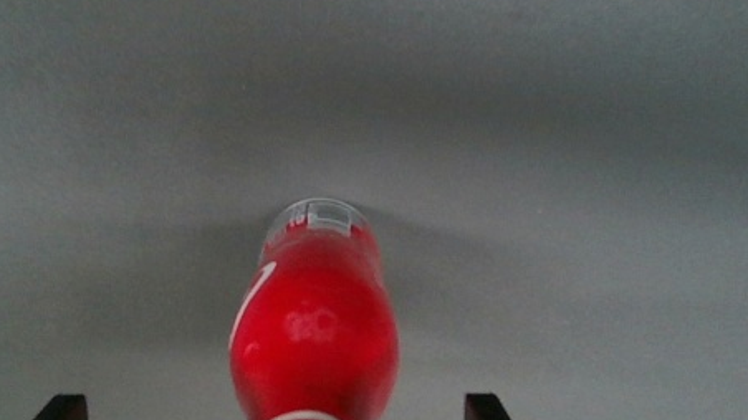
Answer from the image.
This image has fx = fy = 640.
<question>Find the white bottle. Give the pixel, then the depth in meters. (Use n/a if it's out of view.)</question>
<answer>n/a</answer>
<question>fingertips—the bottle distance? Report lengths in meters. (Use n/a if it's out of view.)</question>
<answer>0.025</answer>
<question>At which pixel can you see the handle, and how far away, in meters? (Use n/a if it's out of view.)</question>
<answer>n/a</answer>
